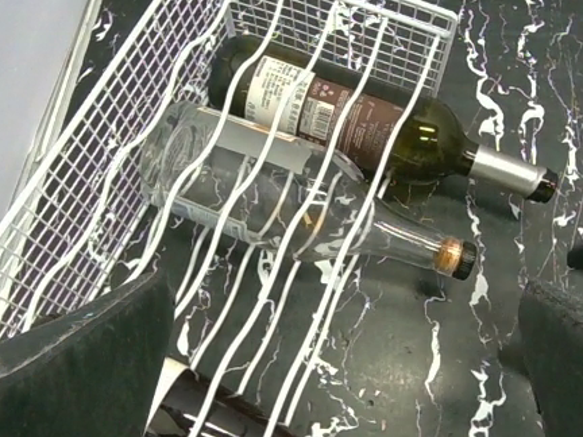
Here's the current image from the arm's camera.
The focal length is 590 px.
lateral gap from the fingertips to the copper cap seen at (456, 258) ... right 7.9cm
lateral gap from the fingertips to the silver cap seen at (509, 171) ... right 12.8cm
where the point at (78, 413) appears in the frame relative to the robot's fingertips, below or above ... below
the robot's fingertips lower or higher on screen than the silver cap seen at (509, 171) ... lower
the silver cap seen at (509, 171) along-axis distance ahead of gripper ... 23.9cm
